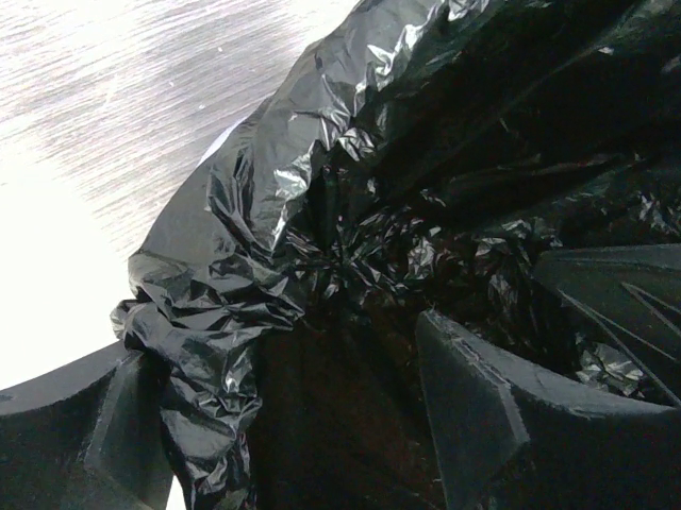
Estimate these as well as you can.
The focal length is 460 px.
Give me the range from the camera to pixel (x=216, y=107). Use cm. Roughly is fine. Tell me briefly. Answer: The distance between the lens and pixel (x=216, y=107) is 34cm.
In terms of distance from the camera, does pixel (x=94, y=475) exceed pixel (x=608, y=352)? Return a boolean. Answer: false
Find the distance between pixel (x=197, y=119) and the camera. Use cm. Roughly is fine. Tell me briefly. Answer: Pixel (x=197, y=119) lies at roughly 33cm from the camera.
Please tell me the depth of pixel (x=84, y=262) as seen from the camera. Use cm. Roughly is fine. Tell me briefly. Answer: The range from the camera to pixel (x=84, y=262) is 32cm.
